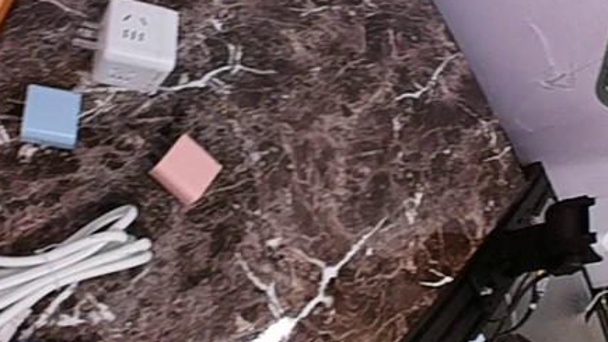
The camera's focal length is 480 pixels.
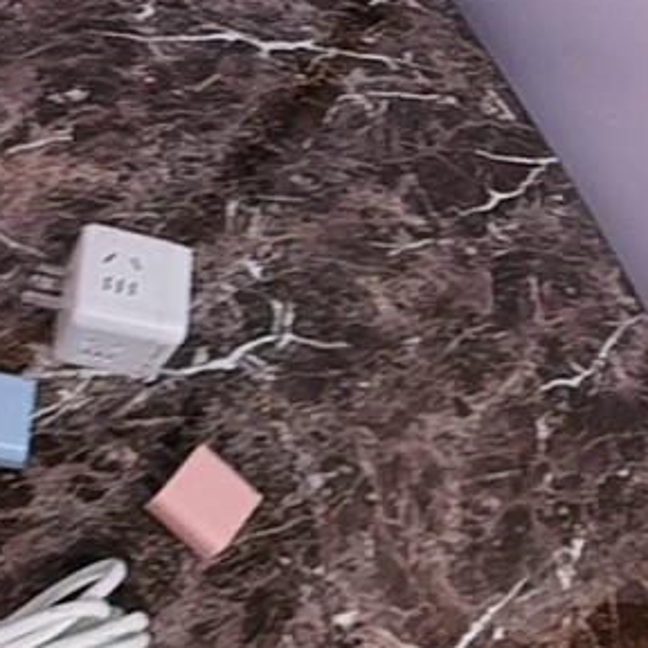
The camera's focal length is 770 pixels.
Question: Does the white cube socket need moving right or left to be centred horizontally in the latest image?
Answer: right

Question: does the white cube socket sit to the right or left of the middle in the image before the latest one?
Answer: left

